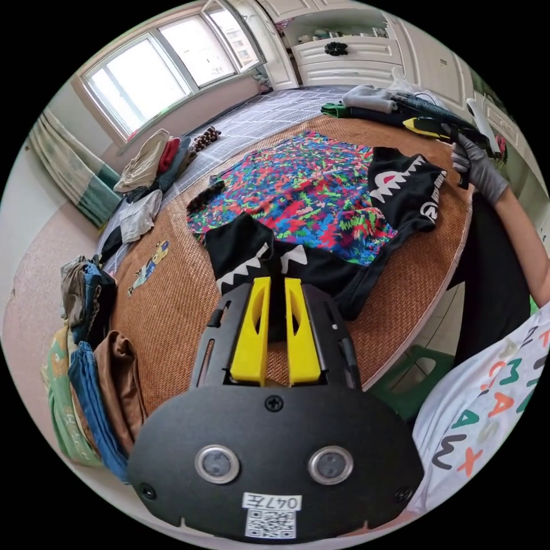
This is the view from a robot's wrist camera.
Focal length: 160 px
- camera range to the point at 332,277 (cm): 27
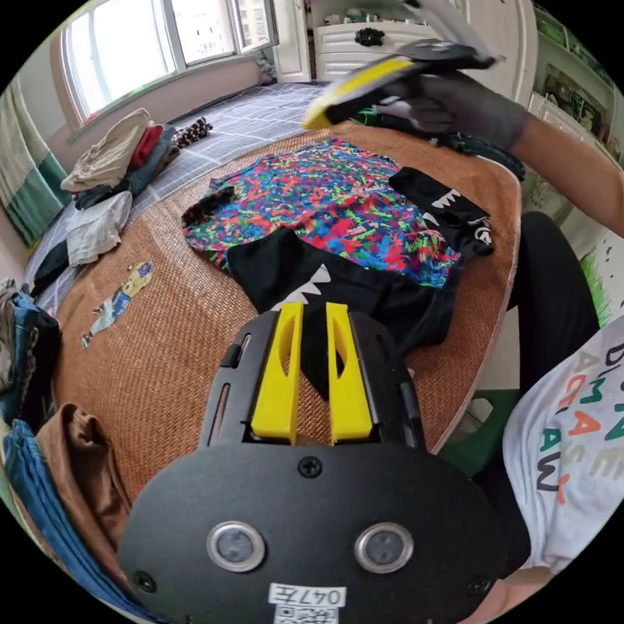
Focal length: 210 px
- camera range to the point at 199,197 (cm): 56
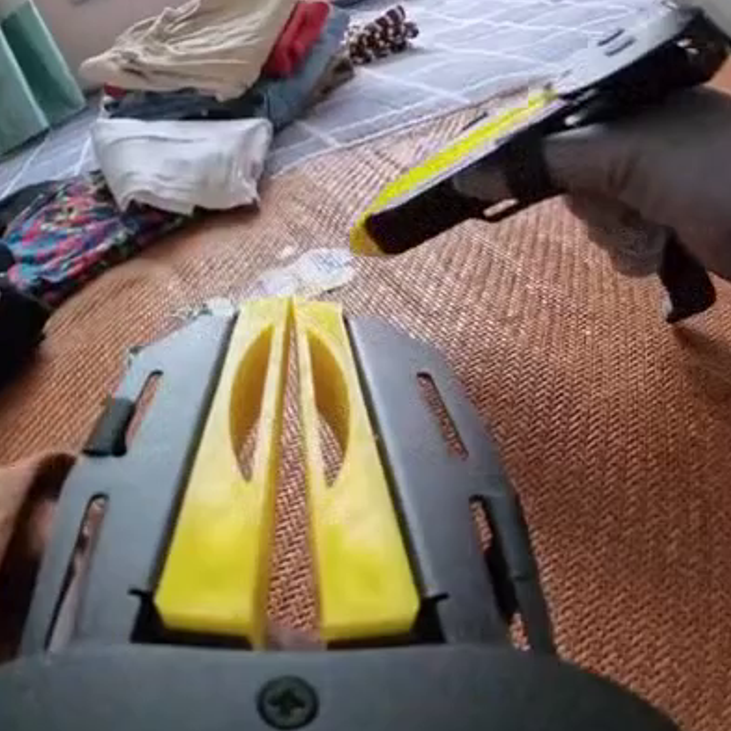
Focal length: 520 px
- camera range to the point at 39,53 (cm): 202
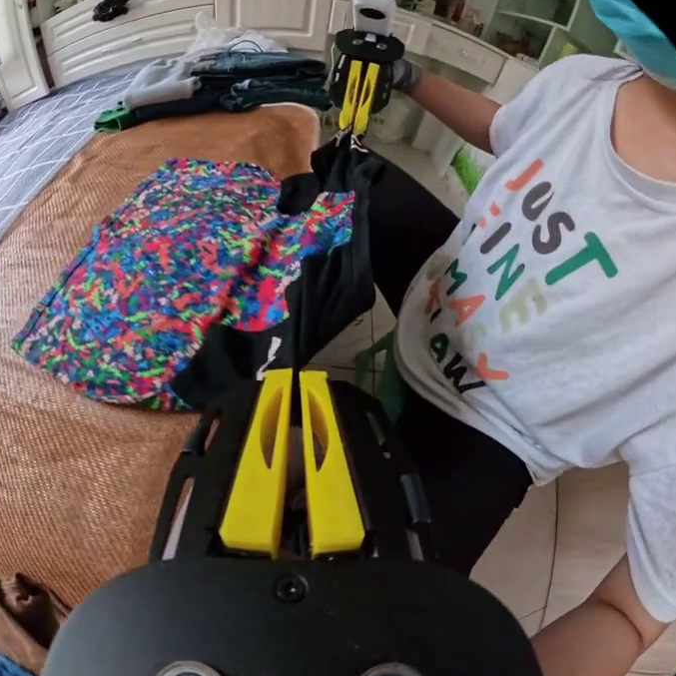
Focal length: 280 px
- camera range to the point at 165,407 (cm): 37
